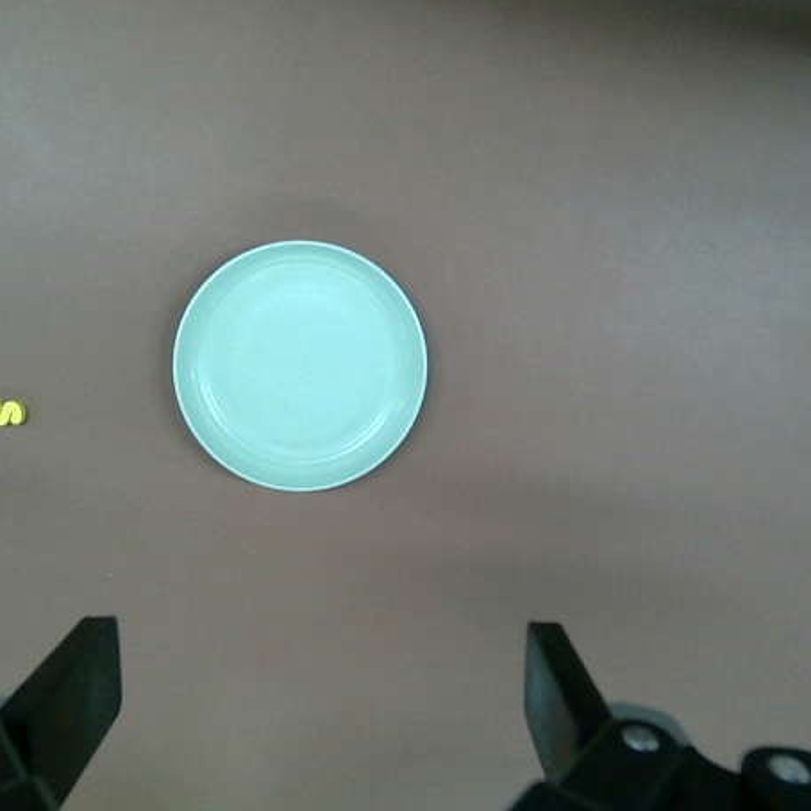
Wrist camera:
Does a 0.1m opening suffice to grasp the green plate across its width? No.
